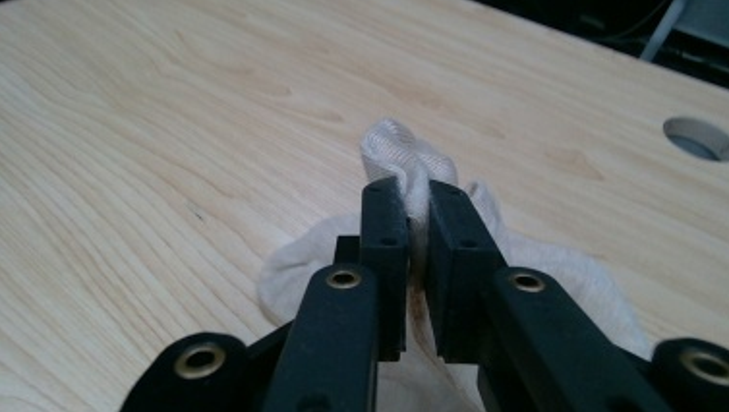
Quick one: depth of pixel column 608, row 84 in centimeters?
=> 33.7
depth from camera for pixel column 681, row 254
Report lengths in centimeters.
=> 22.8
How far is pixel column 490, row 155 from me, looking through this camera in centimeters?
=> 27.4
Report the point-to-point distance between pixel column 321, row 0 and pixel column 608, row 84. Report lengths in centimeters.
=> 27.4
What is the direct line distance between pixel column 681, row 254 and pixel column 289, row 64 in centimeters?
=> 29.6
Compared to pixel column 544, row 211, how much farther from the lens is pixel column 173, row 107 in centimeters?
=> 5.2
